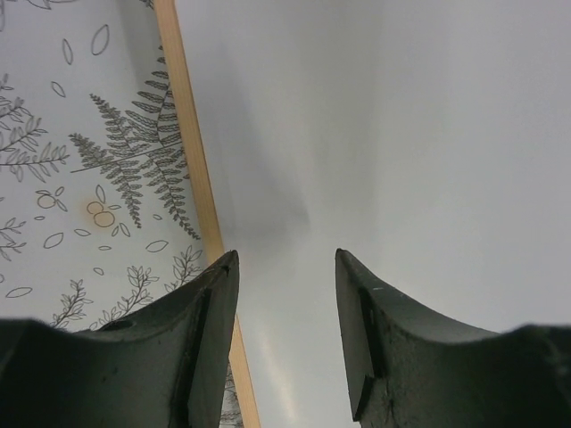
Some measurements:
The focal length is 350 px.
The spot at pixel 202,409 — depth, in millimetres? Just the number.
89
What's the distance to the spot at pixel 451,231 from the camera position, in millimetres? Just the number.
196
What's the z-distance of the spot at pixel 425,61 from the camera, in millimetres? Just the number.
163
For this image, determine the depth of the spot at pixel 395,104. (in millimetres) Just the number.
167
